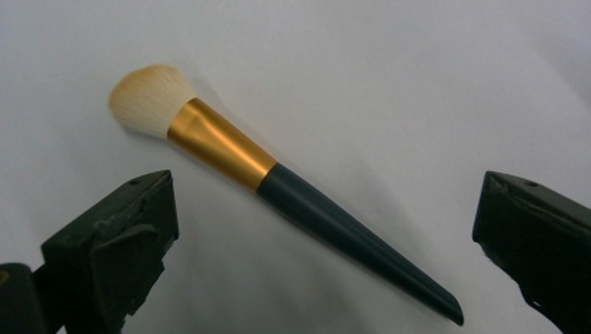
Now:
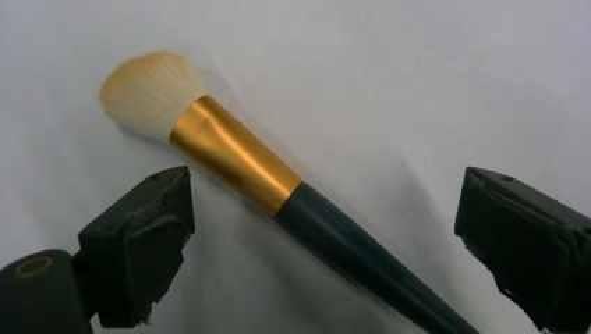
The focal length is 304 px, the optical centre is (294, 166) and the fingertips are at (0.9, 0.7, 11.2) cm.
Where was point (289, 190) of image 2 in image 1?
[267, 171]
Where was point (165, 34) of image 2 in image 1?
[159, 51]
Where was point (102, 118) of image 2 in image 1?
[109, 121]
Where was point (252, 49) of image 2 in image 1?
[233, 59]
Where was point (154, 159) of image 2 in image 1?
[151, 155]
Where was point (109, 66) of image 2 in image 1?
[114, 78]
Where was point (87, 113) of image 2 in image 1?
[96, 119]
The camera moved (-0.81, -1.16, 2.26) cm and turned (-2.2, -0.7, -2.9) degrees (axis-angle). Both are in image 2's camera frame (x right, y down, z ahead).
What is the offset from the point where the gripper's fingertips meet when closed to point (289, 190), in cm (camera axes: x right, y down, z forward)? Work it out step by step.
Same point in image 1: (267, 171)
Lens distortion: small
Corrected for the turn = (267, 171) rotated by (2.2, 0.7, 2.9) degrees = (271, 158)
Shift in y = 158 - 190 = -32 px
Pixels from centre = 158 - 166 = -8 px
Depth = (focal length × move down - pixels from centre × move ahead) / shift = (304 × (-1.16) - (-8) × 2.26) / (-32) = (-352.64 - (-18.08)) / (-32) = -334.56 / (-32) = 10.5 cm
Right of the camera = (x - centre x) × depth / focal length = (289 - 294) × 10.5 / 304 = -0.2 cm
Down from the camera = (y - centre y) × depth / focal length = (190 - 166) × 10.5 / 304 = 0.8 cm
Offset = (right, down, depth) - fingertips = (-0.2, 0.8, 10.5) - (0.9, 0.7, 11.2) = (-1.1, 0.1, -0.7) cm
Between the fingers? yes
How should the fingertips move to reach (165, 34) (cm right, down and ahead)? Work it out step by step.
Same point in image 1: (159, 51)
Lens distortion: small
Corrected for the turn = (159, 51) rotated by (2.2, 0.7, 2.9) degrees = (168, 31)
Shift in x = 168 - 165 = 3 px, too small to triangulate
Estimated depth ≈ 12.5 cm
Right of the camera = (x - centre x) × depth / focal length = (165 - 294) × 12.5 / 304 = -5.3 cm
Down from the camera = (y - centre y) × depth / focal length = (34 - 166) × 12.5 / 304 = -5.4 cm
Offset = (right, down, depth) - fingertips = (-5.3, -5.4, 12.5) - (0.9, 0.7, 11.2) = (-6.2, -6.1, 1.3) cm
Between the fingers? no
